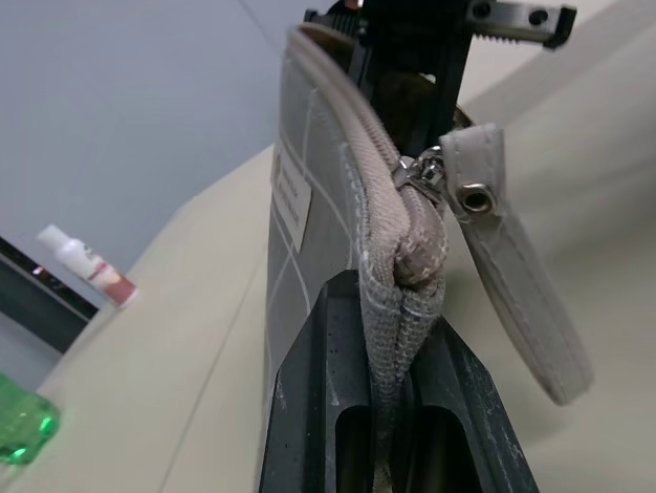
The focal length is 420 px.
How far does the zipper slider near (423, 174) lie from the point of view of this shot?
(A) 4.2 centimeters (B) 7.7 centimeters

B

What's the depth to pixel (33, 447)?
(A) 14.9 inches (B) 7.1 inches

A

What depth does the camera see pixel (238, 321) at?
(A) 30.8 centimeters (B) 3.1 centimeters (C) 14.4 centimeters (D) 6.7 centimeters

A

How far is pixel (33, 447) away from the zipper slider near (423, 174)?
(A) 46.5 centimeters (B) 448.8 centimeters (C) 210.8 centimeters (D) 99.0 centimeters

A

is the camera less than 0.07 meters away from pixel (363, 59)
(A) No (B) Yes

A

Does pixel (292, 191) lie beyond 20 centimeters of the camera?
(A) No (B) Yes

A

